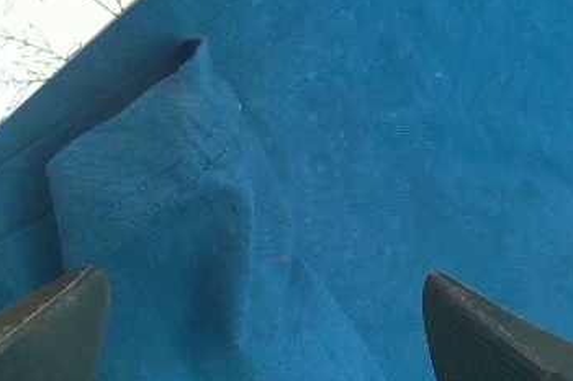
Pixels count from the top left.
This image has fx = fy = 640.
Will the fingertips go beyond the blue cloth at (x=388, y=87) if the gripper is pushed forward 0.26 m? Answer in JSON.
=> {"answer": true}
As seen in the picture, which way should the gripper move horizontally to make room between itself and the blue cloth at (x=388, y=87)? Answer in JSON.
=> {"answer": "left"}
